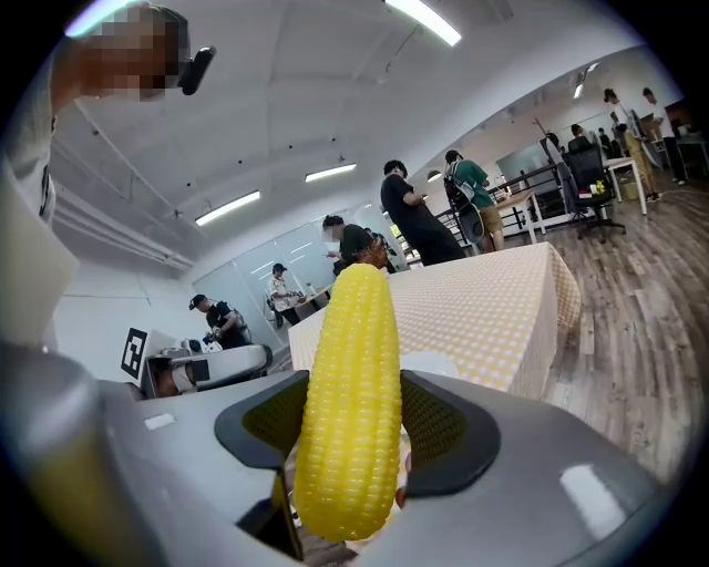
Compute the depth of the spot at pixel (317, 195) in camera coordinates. Around 4.00 meters.
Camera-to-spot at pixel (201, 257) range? Around 2.85 meters.
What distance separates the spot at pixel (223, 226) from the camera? Around 3.06 meters.
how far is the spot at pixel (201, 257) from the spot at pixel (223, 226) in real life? Around 0.84 meters.
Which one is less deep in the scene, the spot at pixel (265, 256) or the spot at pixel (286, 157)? The spot at pixel (286, 157).
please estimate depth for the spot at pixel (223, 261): Around 3.07 meters.
